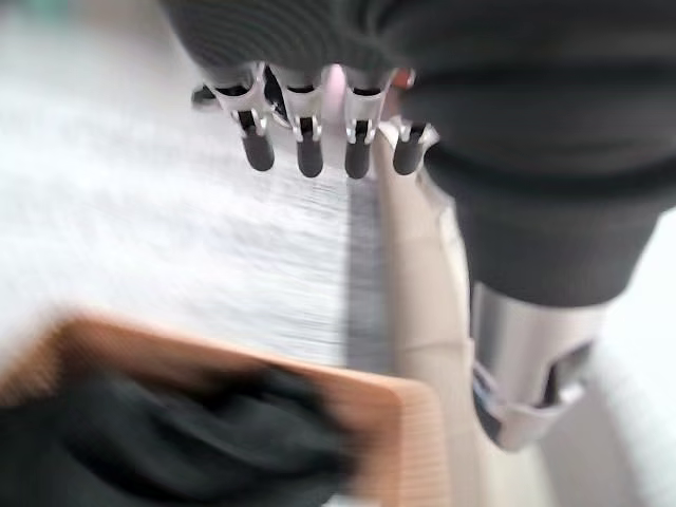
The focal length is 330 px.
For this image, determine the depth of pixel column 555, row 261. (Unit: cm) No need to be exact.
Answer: 7
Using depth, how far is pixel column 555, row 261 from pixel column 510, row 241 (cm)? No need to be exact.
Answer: 1
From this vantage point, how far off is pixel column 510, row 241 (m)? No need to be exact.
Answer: 0.07
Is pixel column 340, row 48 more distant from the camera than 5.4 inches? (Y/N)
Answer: N
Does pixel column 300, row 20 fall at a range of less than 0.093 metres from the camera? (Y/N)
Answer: Y
